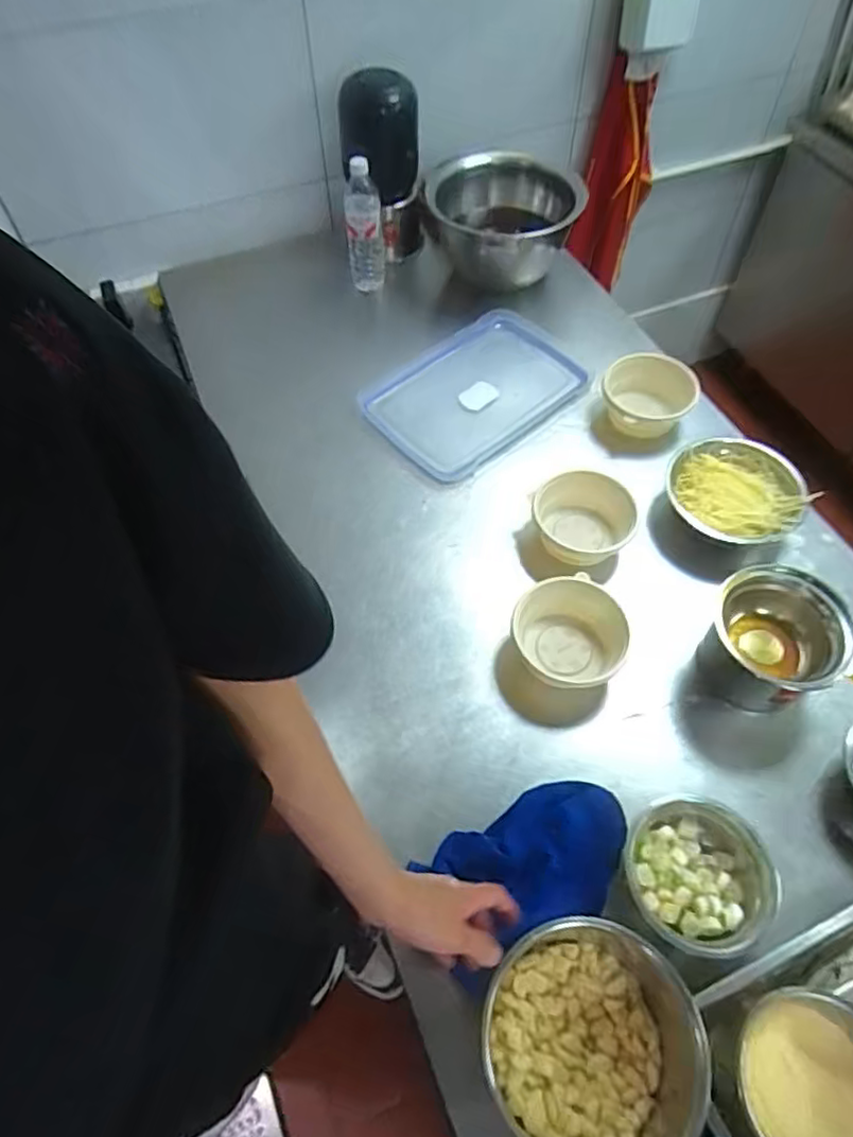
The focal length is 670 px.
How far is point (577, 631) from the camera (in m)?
0.81
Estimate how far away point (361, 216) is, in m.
1.21
